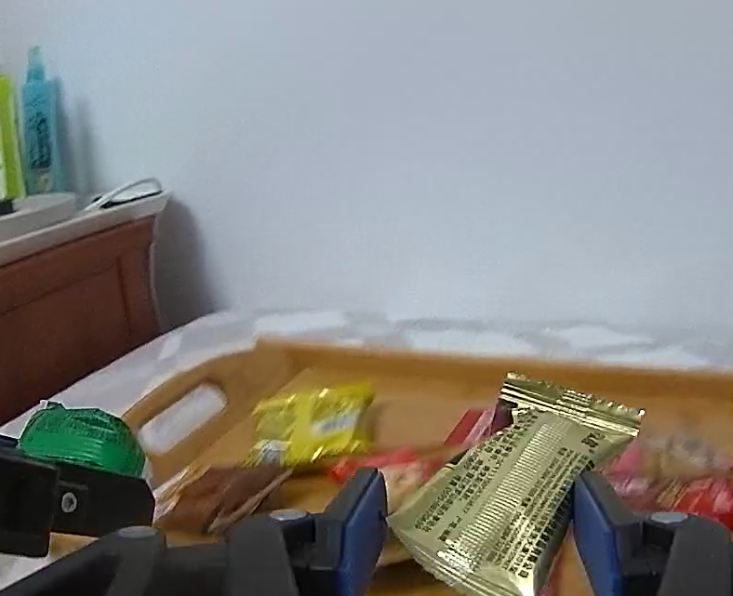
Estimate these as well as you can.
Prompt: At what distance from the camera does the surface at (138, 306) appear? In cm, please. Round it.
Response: 73

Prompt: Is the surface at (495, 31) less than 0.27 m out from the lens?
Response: No.

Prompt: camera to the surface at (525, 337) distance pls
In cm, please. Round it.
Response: 60

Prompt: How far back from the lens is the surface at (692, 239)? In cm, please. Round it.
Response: 58

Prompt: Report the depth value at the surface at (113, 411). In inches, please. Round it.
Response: 19

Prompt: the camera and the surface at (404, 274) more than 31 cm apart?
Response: Yes.

